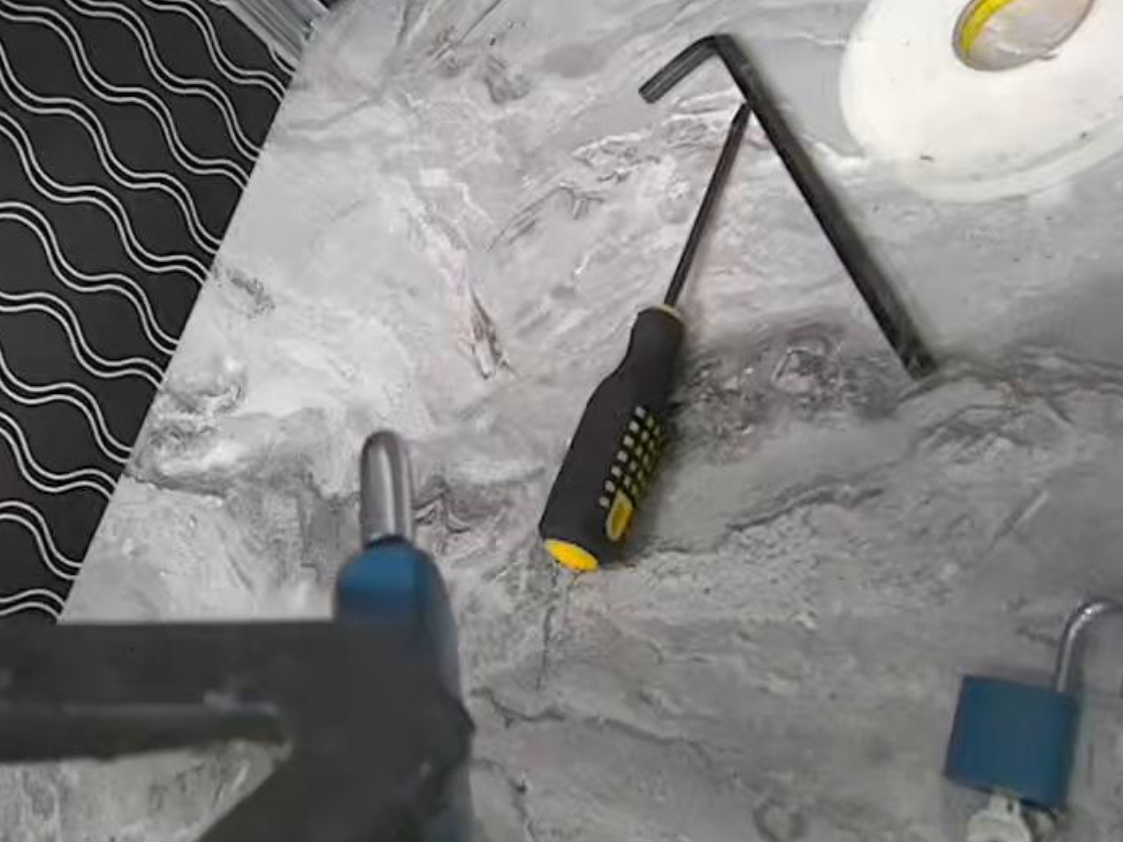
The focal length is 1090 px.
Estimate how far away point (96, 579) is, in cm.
63.5
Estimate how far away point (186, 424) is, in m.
0.646
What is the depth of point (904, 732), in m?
0.281
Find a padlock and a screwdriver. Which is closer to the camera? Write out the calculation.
Padlock: pixel (1012, 752), depth ≈ 25.1 cm
Screwdriver: pixel (624, 429), depth ≈ 36.5 cm
Depths: 25.1 < 36.5
Closer: padlock
